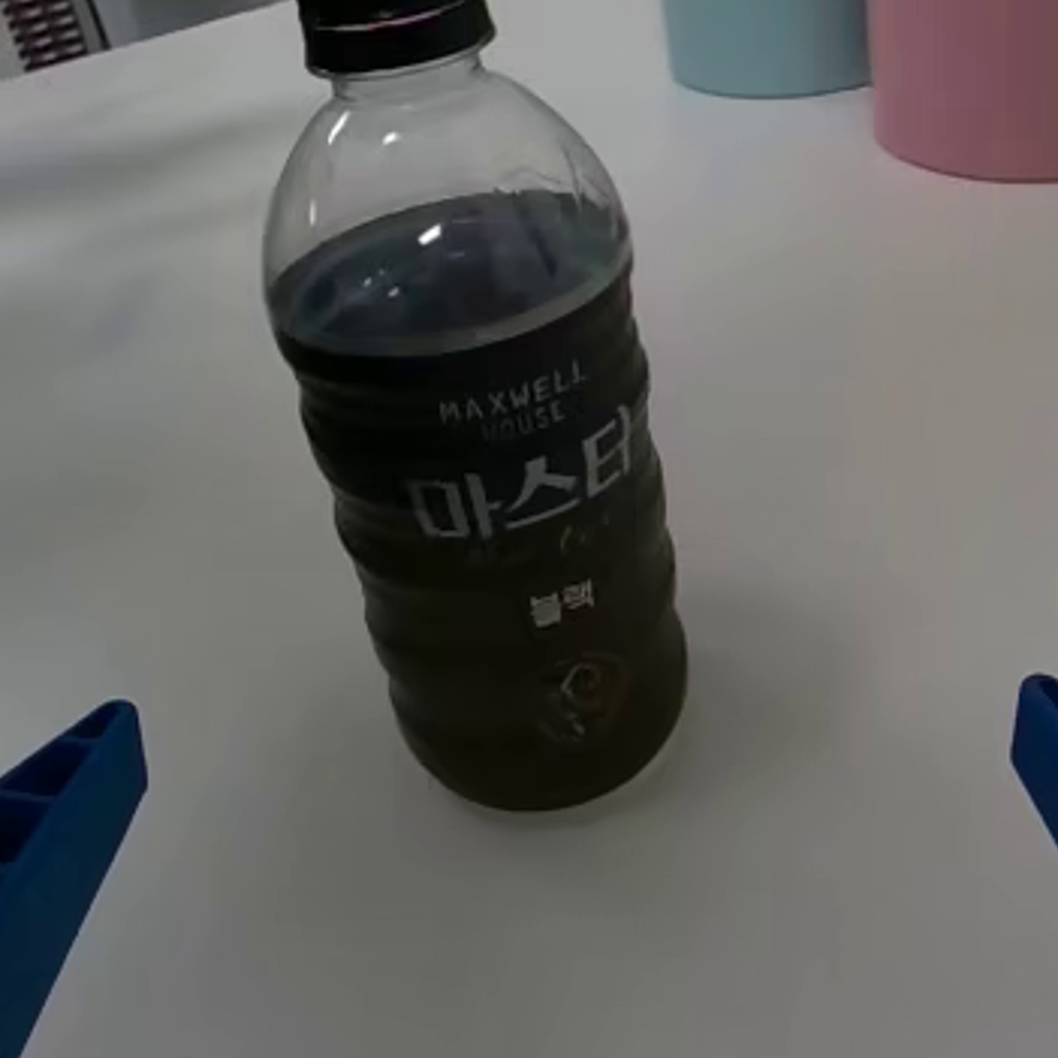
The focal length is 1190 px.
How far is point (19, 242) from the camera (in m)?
0.622
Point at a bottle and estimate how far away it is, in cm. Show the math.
Pixel: (450, 302)
Edge pixels: (298, 377), (635, 331)
Span in the image = sqrt((635 - 298)^2 + (377 - 331)^2) = 340 px
Physical span ≈ 6.1 cm
Distance from the camera = focal length * physical span / span in the image = 1190 * 6.1 / 340 = 21.4 cm
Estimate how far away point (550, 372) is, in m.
0.203
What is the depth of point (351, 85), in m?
0.195
